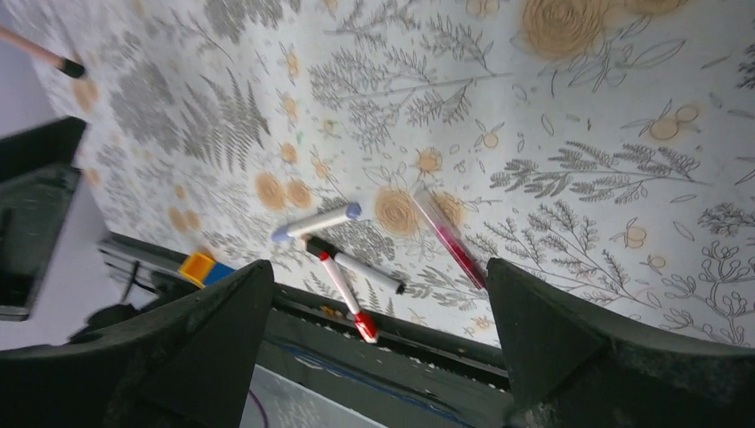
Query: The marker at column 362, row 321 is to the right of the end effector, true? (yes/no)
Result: no
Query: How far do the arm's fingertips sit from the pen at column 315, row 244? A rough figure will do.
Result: 22 cm
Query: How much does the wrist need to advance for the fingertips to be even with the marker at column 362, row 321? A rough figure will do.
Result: 8 cm
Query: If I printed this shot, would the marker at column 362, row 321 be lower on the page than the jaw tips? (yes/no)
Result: yes
